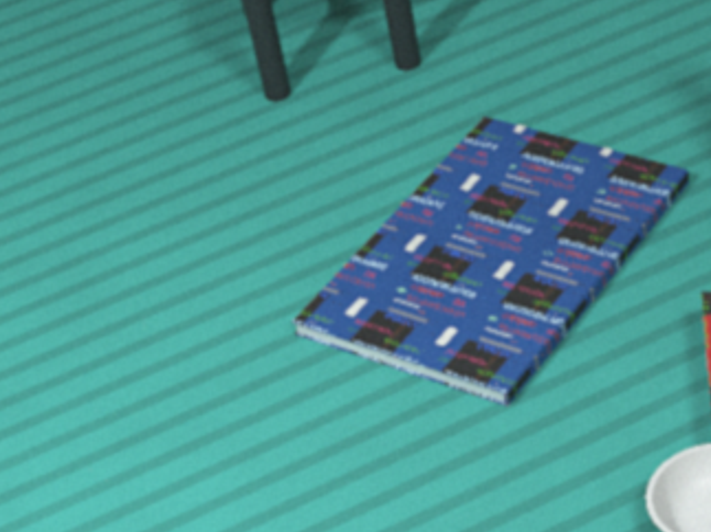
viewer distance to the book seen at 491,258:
1.42 metres
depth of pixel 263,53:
1.59 metres
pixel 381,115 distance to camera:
1.59 metres
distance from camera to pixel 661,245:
1.42 metres
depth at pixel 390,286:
1.42 metres
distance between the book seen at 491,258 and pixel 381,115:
0.21 metres
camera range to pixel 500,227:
1.45 metres
